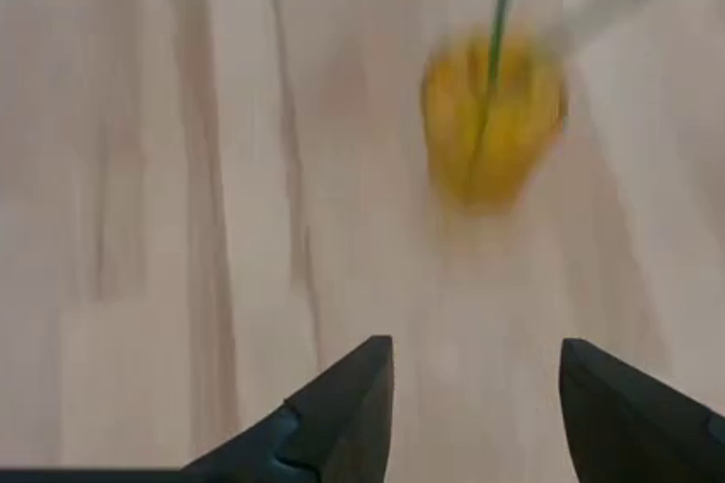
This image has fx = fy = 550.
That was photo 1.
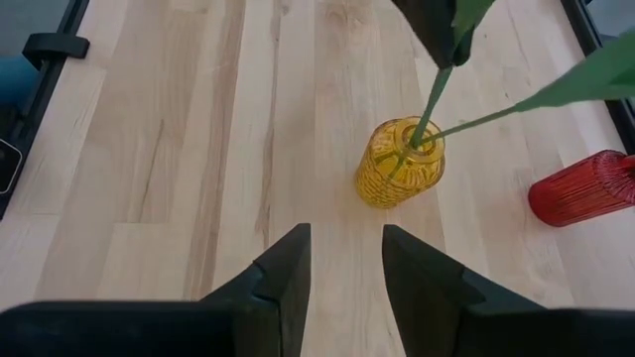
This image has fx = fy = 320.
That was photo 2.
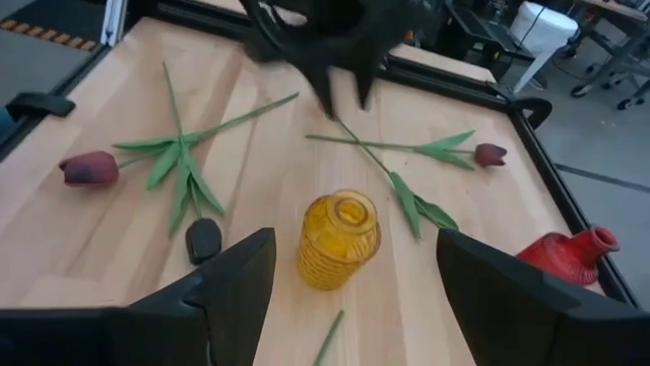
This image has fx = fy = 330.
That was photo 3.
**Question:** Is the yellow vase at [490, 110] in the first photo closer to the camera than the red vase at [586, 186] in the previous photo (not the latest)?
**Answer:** Yes.

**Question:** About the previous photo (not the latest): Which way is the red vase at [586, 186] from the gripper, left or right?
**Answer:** Right.

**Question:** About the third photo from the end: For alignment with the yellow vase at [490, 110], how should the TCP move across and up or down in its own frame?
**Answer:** Right 1.6cm; up 3.3cm.

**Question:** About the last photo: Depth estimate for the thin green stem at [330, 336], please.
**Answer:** 30.3cm.

